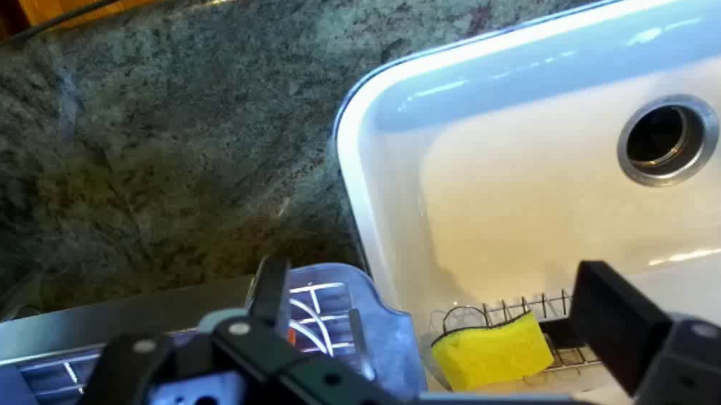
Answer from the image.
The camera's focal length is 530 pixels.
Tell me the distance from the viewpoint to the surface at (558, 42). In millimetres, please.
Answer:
It's roughly 543 mm from the lens.
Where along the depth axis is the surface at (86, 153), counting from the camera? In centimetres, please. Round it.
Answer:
The depth is 62 cm.
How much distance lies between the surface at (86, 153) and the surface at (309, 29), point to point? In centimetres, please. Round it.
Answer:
Looks like 31 cm.
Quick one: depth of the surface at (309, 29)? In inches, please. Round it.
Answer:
Estimated at 22 in.
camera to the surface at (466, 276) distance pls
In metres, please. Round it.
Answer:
Close to 0.72 m.
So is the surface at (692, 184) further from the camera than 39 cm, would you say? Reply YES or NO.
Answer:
YES.
